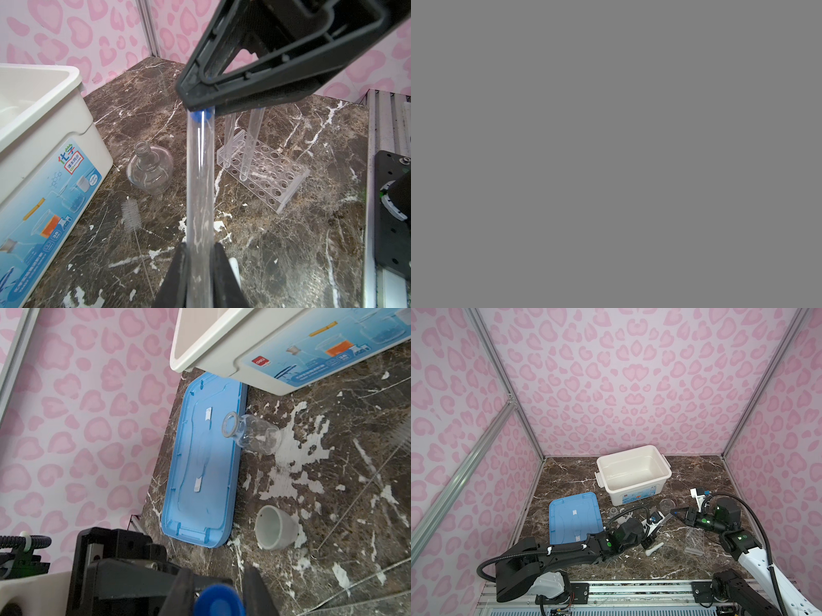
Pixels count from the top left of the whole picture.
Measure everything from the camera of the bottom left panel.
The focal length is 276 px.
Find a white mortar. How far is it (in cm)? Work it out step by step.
Pixel: (277, 534)
Opposite edges: (255, 525), (298, 531)
Size in the image = √((298 - 255)² + (531 - 525)²) = 43 px
Real size ≈ 5.0 cm
Distance from the camera = focal length × real size / size in the image = 276 × 5.0 / 43 = 32.1 cm
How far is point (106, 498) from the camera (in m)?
0.798
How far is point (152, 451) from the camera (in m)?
0.854
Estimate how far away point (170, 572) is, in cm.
19.7
